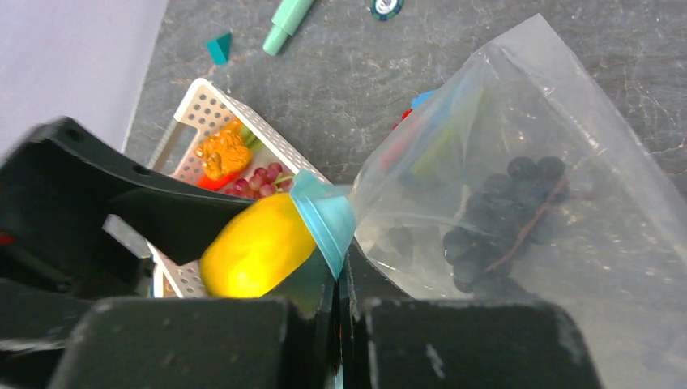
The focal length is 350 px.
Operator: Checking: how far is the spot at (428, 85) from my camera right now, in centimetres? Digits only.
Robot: 36.4
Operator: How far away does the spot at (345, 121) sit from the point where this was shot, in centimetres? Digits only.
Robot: 40.9
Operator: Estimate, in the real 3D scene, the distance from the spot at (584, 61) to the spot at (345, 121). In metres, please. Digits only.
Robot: 0.234
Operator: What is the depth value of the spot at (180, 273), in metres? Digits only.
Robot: 0.414
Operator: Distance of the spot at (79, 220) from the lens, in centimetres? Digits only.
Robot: 16.2
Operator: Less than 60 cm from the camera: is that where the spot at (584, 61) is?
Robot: Yes.
